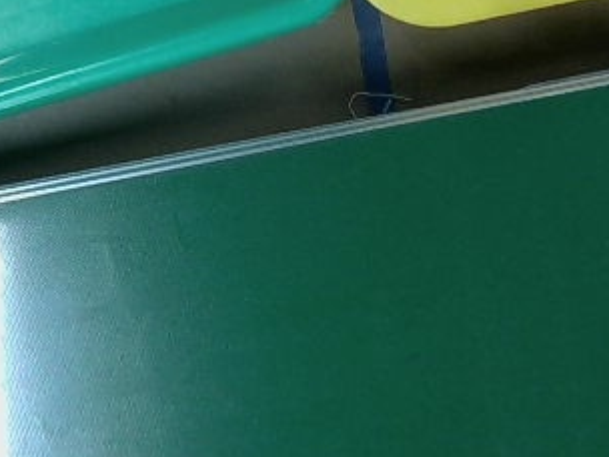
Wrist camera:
<question>Find the depth of point (343, 59).</question>
<answer>Estimated at 36.0 cm.</answer>
<question>farther from camera: point (293, 189) or point (71, 153)?</question>
<answer>Point (71, 153) is further.</answer>
<question>Please report the distance between the lens and point (173, 443).</question>
<answer>Its depth is about 32.9 cm.</answer>
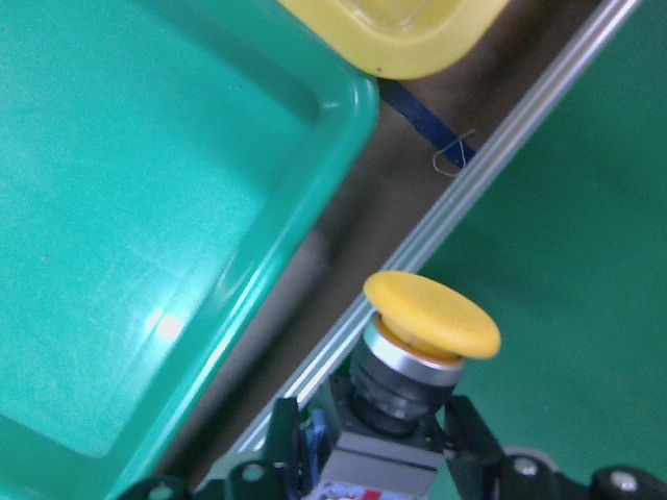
<question>Find the depth of point (189, 79).</question>
<answer>Estimated at 20.5 cm.</answer>
<question>farther from camera: point (158, 294) or point (390, 400)?</question>
<answer>Point (158, 294) is further.</answer>
<question>Please report the distance between the lens and point (437, 397).</question>
<answer>Its depth is about 13.6 cm.</answer>
